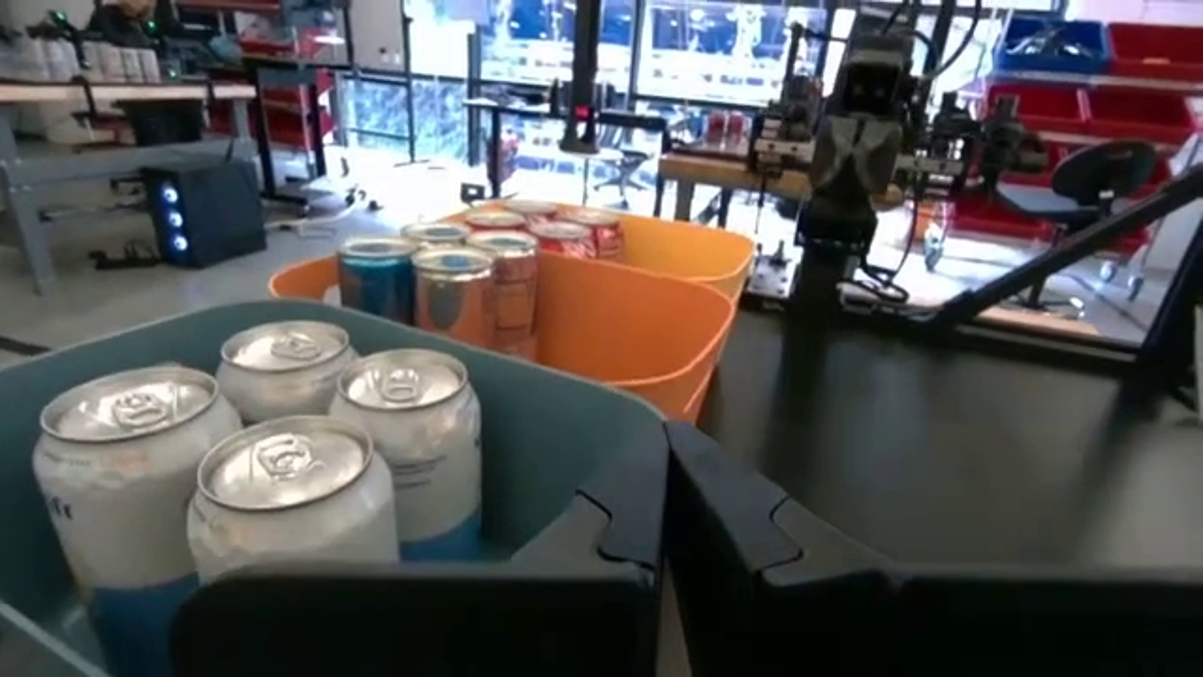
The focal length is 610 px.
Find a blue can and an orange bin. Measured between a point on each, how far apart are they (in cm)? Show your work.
Blue can: pixel (373, 256), depth ≈ 38.5 cm
Orange bin: pixel (632, 326), depth ≈ 45.8 cm
Offset across the image ≈ 17.2 cm
Depth offset = 45.8 - 38.5 = 7.3 cm
Total distance = sqrt(offset across the image^2 + depth offset^2) = sqrt(17.2^2 + 7.3^2) = 18.7 cm
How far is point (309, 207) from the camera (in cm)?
374.7
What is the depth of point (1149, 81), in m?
2.65
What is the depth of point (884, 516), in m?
0.37
